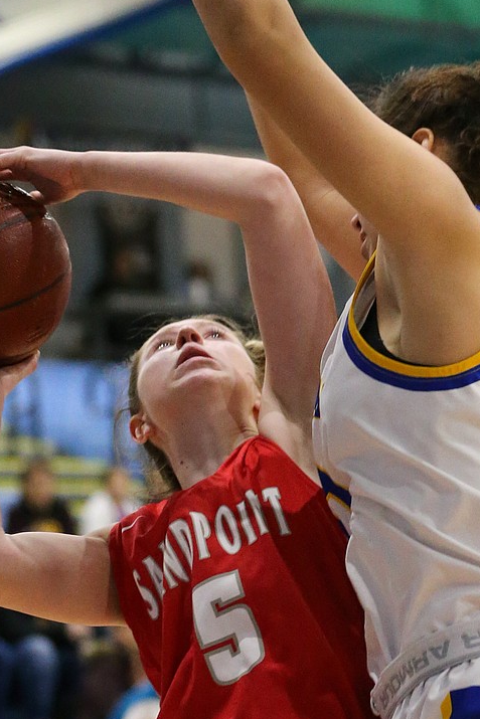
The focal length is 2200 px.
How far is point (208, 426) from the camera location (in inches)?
130

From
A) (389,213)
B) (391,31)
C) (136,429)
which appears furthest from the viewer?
(391,31)

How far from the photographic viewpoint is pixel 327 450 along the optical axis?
2787mm

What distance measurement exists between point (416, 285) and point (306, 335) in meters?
0.56

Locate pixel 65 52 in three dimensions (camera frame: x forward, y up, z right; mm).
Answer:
(19497, 2689, -1525)

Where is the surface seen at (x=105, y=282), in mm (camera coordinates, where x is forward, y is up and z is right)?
(20295, 709, -1238)

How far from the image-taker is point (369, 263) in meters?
2.83

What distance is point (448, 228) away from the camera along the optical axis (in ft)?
8.59

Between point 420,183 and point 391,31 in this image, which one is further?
point 391,31

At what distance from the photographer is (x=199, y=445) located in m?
3.30

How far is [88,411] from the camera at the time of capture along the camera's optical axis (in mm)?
15985

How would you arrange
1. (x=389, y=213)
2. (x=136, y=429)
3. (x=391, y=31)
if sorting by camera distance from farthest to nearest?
(x=391, y=31)
(x=136, y=429)
(x=389, y=213)

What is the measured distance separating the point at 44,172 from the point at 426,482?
913mm

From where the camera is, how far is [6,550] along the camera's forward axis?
127 inches

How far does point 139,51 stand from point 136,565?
17773mm

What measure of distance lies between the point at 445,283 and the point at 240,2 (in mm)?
423

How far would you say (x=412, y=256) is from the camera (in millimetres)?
2614

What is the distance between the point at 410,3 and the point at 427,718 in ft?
53.8

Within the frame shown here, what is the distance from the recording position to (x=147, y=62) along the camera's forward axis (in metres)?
20.7

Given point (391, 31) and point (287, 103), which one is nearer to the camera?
point (287, 103)

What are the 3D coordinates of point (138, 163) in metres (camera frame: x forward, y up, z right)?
(3.22, 0.28, -0.15)

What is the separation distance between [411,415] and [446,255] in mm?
202

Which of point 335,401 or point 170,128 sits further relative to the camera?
point 170,128
